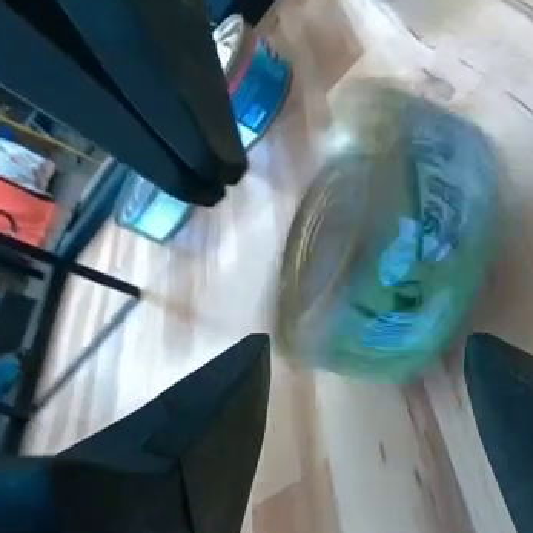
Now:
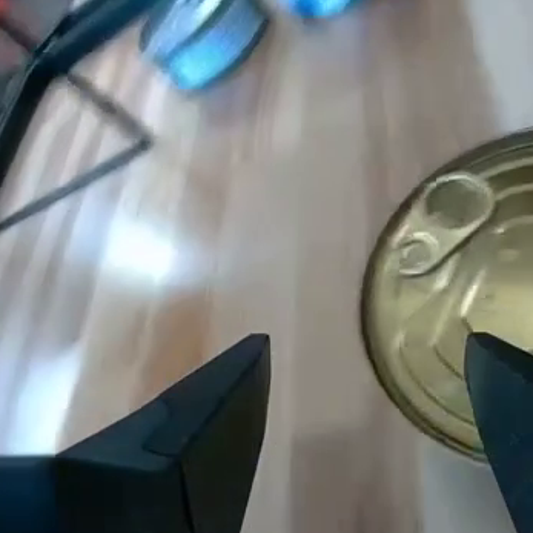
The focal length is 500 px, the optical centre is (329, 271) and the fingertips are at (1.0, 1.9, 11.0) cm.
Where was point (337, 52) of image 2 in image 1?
[254, 181]
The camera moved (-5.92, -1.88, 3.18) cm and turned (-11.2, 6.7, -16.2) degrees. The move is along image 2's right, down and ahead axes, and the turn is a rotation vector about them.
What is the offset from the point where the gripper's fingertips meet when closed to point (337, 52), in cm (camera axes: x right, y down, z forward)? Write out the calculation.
Match in image 1: (254, 181)
Lens distortion: small
With the camera's turn undone = (254, 181) rotated by (11.2, -6.7, 16.2) degrees = (232, 45)
Parallax in x = 232 - 337 = -105 px
Pixels from centre = 232 - 329 = -97 px
Depth = (focal length · move right - pixels from centre · move ahead) / parallax = (500 · (-5.92) - (-97) · 3.18) / (-105) = (-2960 - (-308.46)) / (-105) = -2651.54 / (-105) = 25.3 cm
Right of the camera = (x - centre x) · depth / focal length = (337 - 329) · 25.3 / 500 = 0.4 cm
Down from the camera = (y - centre y) · depth / focal length = (52 - 271) · 25.3 / 500 = -11.1 cm
Offset = (right, down, depth) - fingertips = (0.4, -11.1, 25.3) - (1.0, 1.9, 11.0) = (-0.6, -13.0, 14.3) cm
Between the fingers? no
